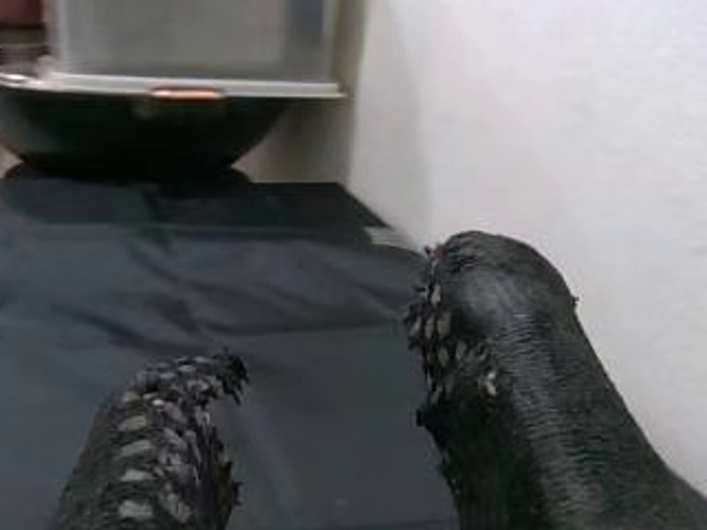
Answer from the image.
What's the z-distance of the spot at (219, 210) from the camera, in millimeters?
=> ~854mm.
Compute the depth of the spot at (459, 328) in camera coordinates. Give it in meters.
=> ~0.085m.
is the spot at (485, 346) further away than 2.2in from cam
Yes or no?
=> Yes.
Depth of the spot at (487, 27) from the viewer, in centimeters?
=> ~74.0cm.
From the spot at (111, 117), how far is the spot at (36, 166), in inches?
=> ~4.6in.
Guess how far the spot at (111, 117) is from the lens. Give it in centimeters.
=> ~86.5cm.
